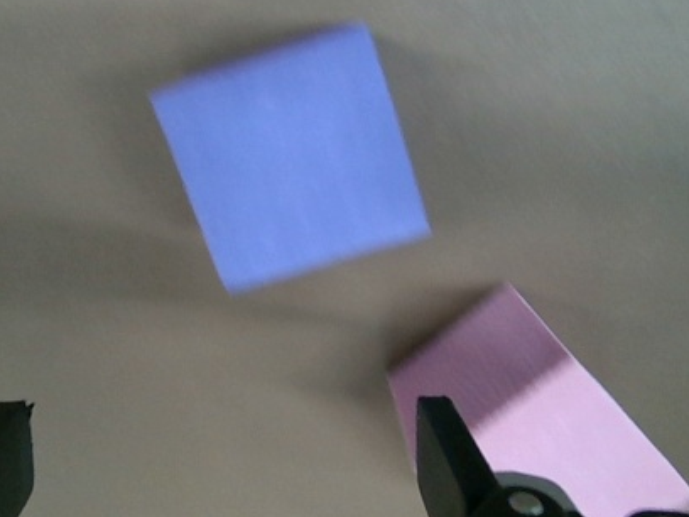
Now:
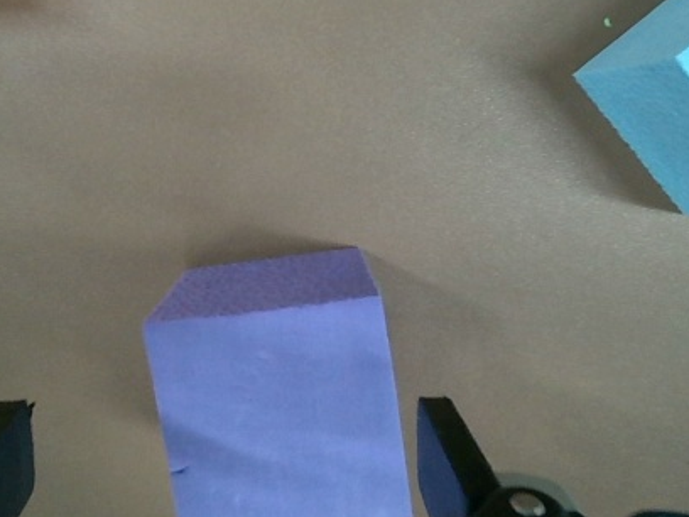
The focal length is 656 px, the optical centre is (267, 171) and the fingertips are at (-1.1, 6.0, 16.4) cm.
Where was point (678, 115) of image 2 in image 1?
out of view
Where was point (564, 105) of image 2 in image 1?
out of view
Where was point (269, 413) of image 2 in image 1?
[281, 152]
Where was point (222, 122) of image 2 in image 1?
out of view
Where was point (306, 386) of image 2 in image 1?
[312, 124]
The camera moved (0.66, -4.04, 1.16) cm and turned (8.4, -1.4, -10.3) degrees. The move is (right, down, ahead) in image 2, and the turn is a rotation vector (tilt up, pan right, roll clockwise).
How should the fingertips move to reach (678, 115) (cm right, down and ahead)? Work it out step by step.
In image 1: out of view, so can't triangulate
Depth by eye ≈ 17.1 cm
Right of the camera = (x - centre x) * depth / focal length = (678 - 267) * 17.1 / 656 = 10.7 cm
Down from the camera = (y - centre y) * depth / focal length = (115 - 171) * 17.1 / 656 = -1.5 cm
Offset = (right, down, depth) - fingertips = (10.7, -1.5, 17.1) - (-1.1, 6.0, 16.4) = (11.8, -7.5, 0.7) cm
Would the fingertips close on that exact spot? no
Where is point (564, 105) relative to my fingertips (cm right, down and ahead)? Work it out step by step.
In image 1: out of view, so can't triangulate
Depth by eye ≈ 20.9 cm
Right of the camera = (x - centre x) * depth / focal length = (564 - 267) * 20.9 / 656 = 9.5 cm
Down from the camera = (y - centre y) * depth / focal length = (105 - 171) * 20.9 / 656 = -2.1 cm
Offset = (right, down, depth) - fingertips = (9.5, -2.1, 20.9) - (-1.1, 6.0, 16.4) = (10.6, -8.1, 4.5) cm
Would the fingertips close on that exact spot? no
